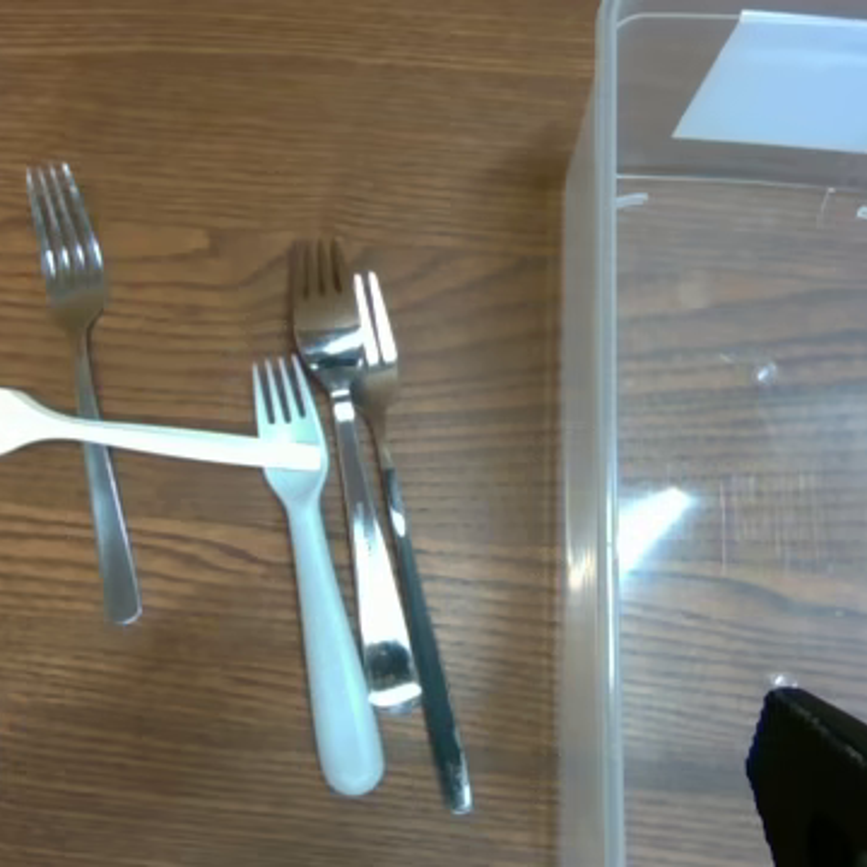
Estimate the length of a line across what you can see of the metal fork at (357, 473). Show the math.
Actual size: about 18.8 cm
Opposite edges: (309, 243), (407, 710)
Size in pixels = sqrt((407 - 309)^2 + (710 - 243)^2) = 477 px
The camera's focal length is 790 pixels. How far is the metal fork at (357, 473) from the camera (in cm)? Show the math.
Distance from the camera = focal length * actual size / size in pixels = 790 * 18.8 / 477 = 31.1 cm
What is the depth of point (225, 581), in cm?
29.5
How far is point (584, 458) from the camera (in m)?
0.25
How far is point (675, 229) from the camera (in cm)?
32.9
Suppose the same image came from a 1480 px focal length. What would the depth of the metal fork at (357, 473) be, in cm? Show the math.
Distance from the camera = focal length * actual size / size in pixels = 1480 * 18.8 / 477 = 58.3 cm
